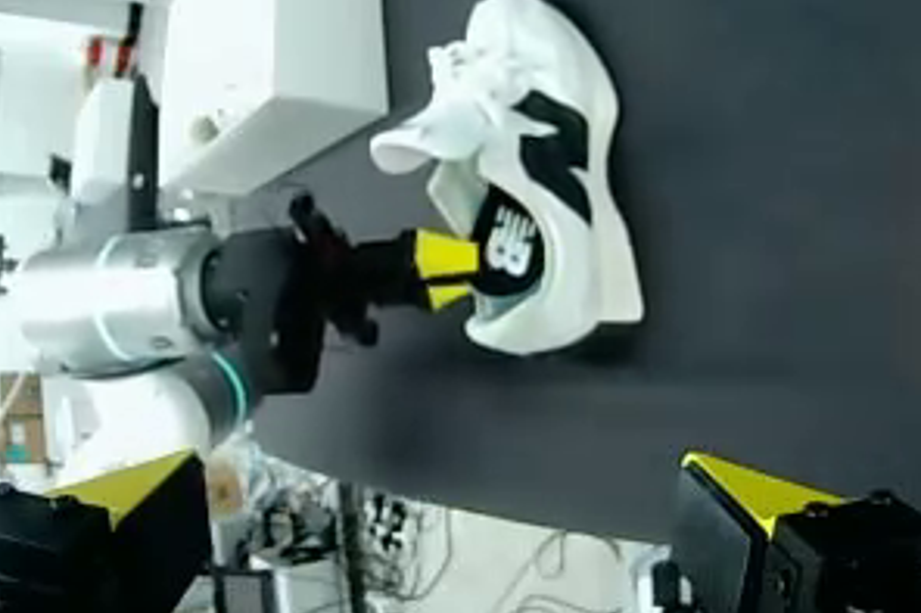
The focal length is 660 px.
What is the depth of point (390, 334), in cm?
67.6
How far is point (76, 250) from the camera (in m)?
0.47
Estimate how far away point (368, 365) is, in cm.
70.4
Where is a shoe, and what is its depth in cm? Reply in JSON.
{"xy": [514, 129], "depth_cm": 43.3}
